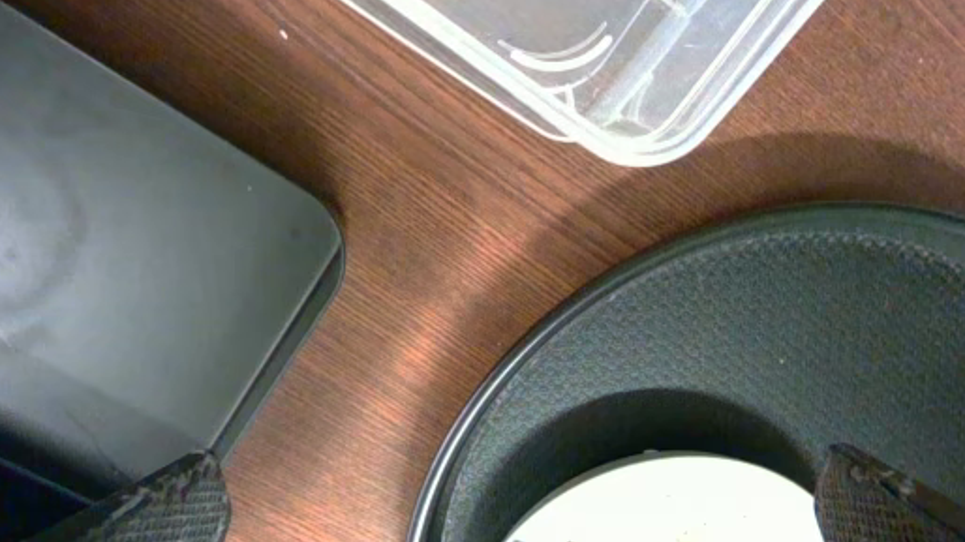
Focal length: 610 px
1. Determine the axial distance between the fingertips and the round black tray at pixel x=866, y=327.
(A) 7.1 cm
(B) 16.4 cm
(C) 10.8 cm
B
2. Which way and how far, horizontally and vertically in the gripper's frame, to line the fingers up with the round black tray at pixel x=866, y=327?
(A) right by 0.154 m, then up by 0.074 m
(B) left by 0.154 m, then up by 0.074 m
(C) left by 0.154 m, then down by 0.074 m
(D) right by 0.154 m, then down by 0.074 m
D
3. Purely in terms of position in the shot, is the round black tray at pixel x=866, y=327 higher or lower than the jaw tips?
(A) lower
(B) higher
B
